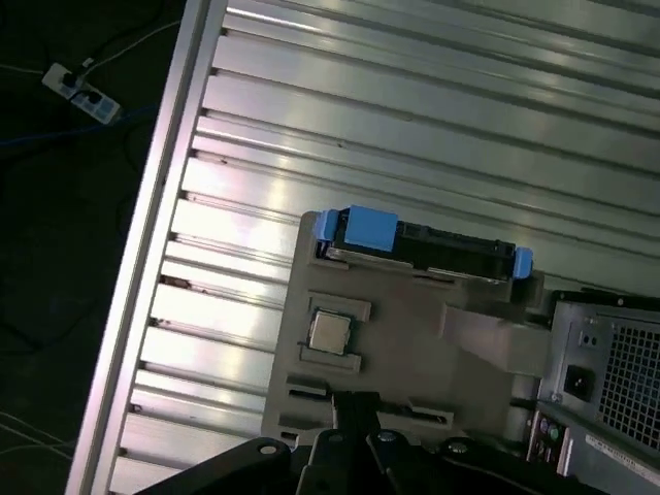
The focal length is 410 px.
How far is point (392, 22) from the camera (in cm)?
38.7
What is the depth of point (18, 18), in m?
1.201
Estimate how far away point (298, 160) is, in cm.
38.0
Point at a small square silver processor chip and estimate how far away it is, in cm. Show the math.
Position in the image: (331, 329)
Opposite edges: (325, 350), (334, 313)
Apparent size = sqrt((334 - 325)^2 + (350 - 313)^2) = 38 px
Actual size: about 3.3 cm
Depth = focal length * actual size / apparent size = 410 * 3.3 / 38 = 35.6 cm
